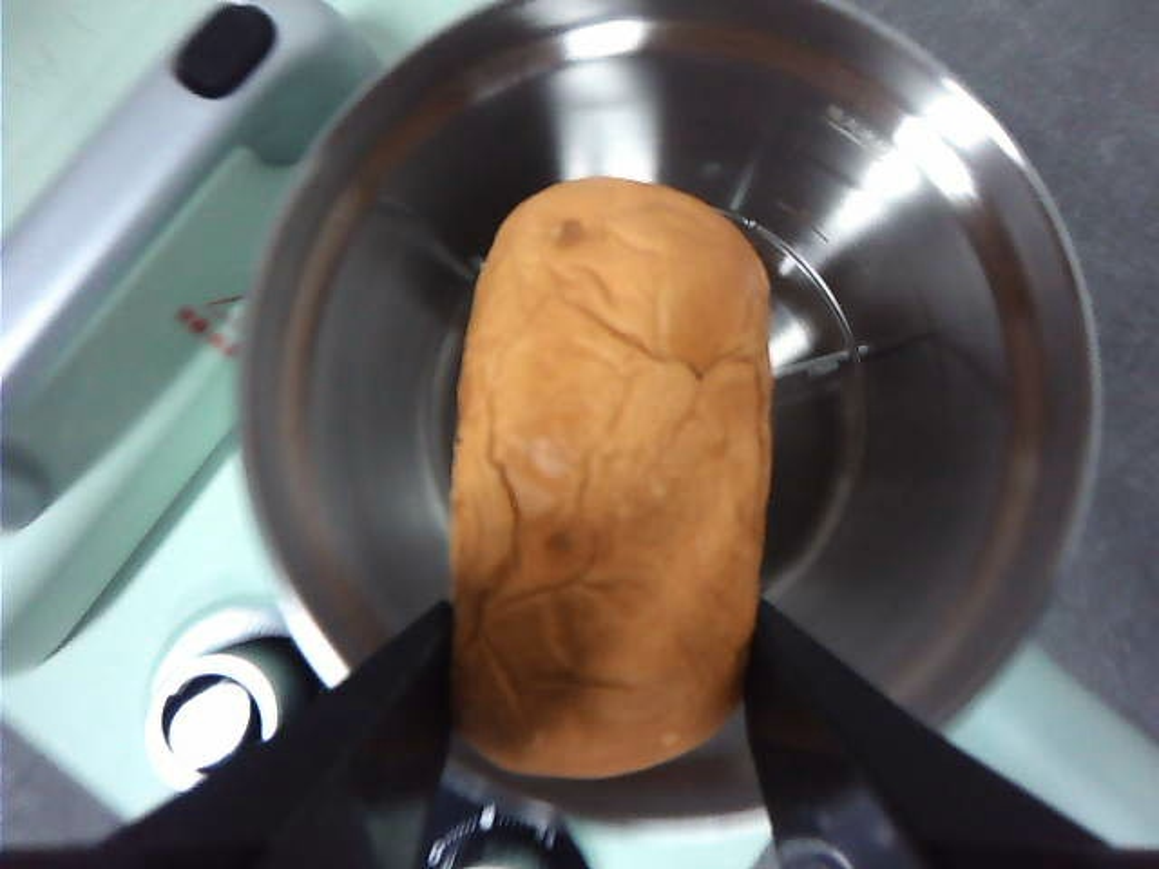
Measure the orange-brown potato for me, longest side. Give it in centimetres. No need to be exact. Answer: 8 cm
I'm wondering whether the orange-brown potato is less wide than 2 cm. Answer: No
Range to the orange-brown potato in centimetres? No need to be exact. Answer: 10 cm
